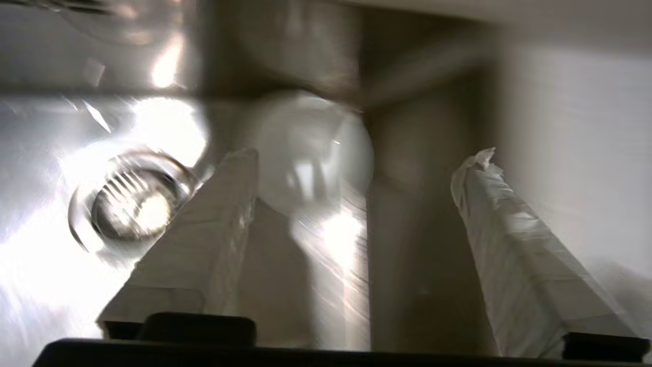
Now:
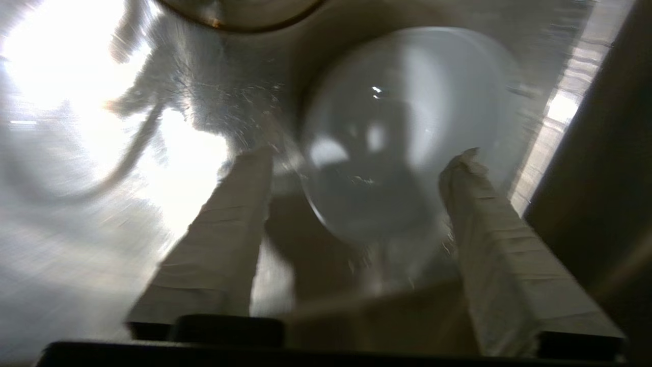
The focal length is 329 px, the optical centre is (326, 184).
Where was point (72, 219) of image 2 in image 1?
out of view
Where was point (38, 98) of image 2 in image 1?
[21, 301]
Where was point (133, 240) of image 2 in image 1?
out of view
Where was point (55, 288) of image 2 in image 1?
out of view
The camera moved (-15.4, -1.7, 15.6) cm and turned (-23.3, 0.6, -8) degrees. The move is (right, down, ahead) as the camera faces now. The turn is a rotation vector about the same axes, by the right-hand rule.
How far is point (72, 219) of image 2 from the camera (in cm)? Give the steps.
Match in image 1: out of view, so can't triangulate
Depth by eye ≈ 19.7 cm
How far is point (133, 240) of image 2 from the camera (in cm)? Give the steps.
Match in image 1: out of view, so can't triangulate
Depth by eye ≈ 21.8 cm
